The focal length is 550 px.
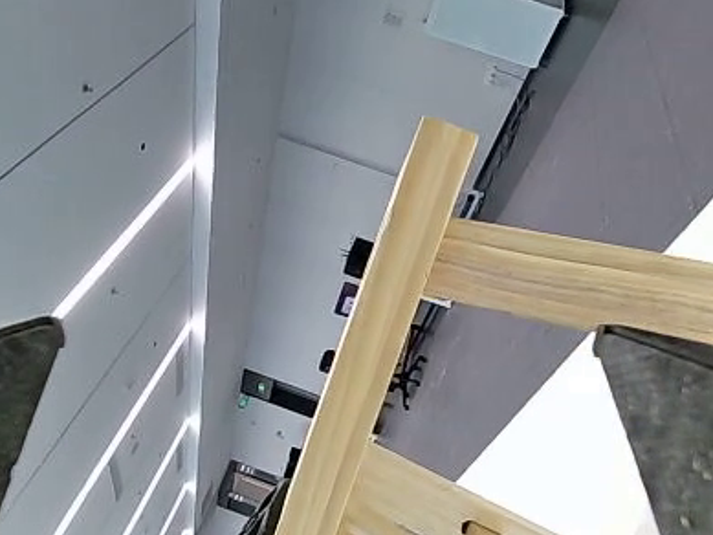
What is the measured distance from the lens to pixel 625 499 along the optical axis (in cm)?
39.7

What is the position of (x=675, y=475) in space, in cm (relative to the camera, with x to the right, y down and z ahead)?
(4.3, 2.8, 7.6)

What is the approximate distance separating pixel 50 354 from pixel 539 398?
604 mm

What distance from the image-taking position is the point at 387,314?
0.155 metres

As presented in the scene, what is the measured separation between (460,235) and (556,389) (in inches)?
18.64

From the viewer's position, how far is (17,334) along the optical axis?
8.5 centimetres

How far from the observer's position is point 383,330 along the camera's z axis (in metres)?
0.156

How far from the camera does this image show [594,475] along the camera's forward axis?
1.470ft

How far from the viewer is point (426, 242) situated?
0.151 metres

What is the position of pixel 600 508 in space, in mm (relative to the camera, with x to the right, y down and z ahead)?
(184, 183, 423)

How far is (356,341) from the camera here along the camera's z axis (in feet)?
0.516

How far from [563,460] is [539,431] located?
2.98 inches

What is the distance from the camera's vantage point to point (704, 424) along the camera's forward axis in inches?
2.81

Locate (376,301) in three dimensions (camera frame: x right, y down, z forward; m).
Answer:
(0.006, 0.010, 0.155)

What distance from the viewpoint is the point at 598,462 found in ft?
1.475

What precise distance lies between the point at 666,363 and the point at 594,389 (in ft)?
1.532
